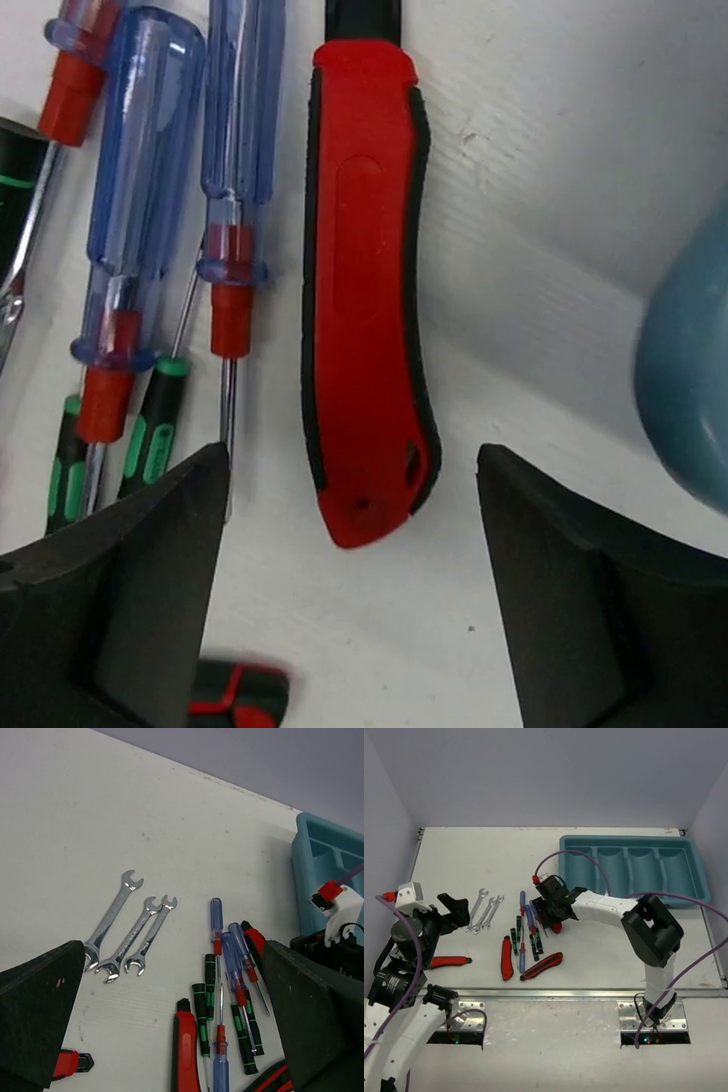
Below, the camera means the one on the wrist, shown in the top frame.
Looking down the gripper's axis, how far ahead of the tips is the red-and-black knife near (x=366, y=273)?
43 millimeters
